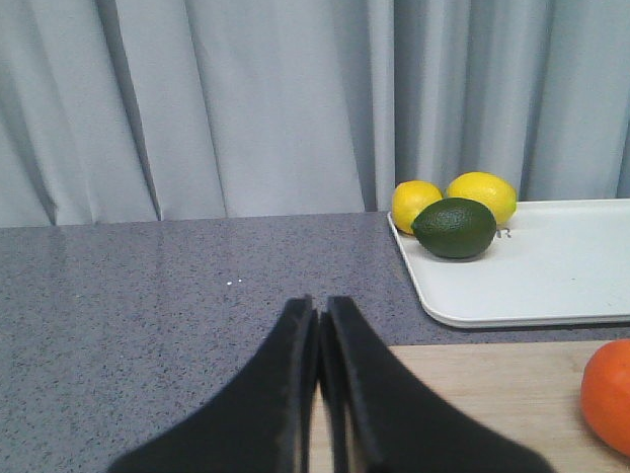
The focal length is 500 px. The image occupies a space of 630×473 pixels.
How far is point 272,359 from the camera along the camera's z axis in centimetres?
9.0

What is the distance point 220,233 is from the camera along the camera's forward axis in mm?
643

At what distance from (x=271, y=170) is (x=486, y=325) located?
0.353m

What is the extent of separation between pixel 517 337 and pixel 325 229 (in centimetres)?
28.5

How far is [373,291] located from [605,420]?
0.241m

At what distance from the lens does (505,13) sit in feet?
2.008

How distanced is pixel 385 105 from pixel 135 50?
1.011 ft

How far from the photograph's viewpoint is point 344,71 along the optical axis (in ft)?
2.042

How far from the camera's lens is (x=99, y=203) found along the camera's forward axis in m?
0.669

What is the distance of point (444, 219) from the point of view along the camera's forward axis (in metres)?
0.519

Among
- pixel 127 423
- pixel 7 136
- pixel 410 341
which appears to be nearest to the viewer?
pixel 127 423

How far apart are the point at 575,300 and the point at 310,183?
35.1 cm

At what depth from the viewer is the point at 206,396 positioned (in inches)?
14.66

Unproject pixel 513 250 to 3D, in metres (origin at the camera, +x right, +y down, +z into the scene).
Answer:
(0.222, 0.016, 0.559)

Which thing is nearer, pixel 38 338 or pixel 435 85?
pixel 38 338

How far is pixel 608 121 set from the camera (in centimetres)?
64.9

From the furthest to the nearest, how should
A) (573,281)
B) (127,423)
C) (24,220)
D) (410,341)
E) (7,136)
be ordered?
(24,220), (7,136), (573,281), (410,341), (127,423)

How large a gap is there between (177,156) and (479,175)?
38.2cm

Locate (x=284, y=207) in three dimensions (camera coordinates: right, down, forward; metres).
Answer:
(-0.043, -0.041, 0.688)

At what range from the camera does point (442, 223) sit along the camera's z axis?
51.9cm

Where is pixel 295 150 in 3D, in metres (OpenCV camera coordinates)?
(-0.026, -0.114, 0.652)

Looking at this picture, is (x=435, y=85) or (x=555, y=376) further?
(x=435, y=85)
